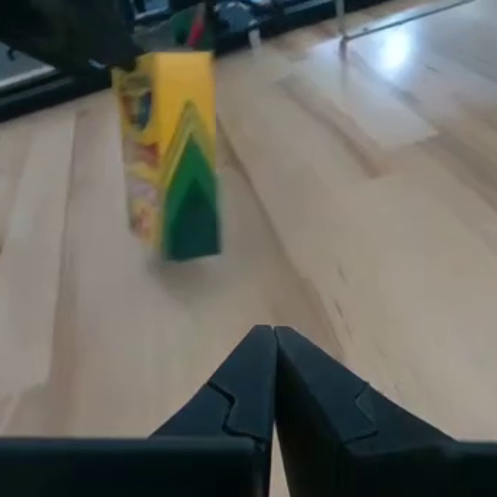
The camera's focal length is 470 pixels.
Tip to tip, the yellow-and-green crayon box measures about 0.094 meters.
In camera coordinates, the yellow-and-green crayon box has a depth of 0.208 meters.
